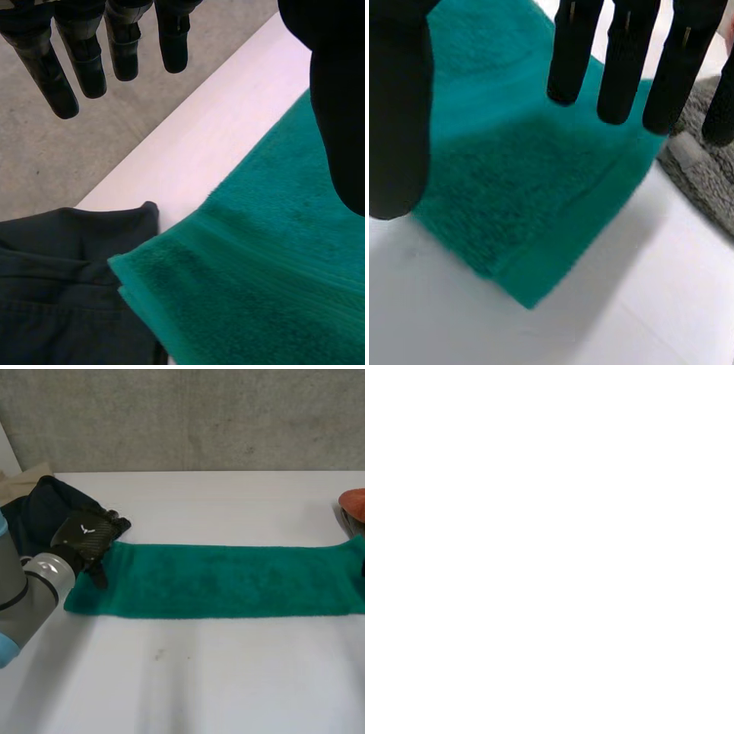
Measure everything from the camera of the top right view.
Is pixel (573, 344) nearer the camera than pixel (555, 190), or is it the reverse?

Depth-wise, of pixel (573, 344) and pixel (555, 190), the nearer is pixel (573, 344).

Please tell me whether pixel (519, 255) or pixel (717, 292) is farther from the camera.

Of the two, pixel (519, 255) and pixel (717, 292), the farther is pixel (717, 292).

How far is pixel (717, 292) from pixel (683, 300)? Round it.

distance from pixel (717, 292) to pixel (683, 300) is roughly 3cm

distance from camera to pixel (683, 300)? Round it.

Relative to the camera, pixel (683, 300) sits at a depth of 19cm.

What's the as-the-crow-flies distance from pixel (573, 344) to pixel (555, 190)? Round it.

Pixel (555, 190) lies at a distance from pixel (573, 344) of about 7cm.

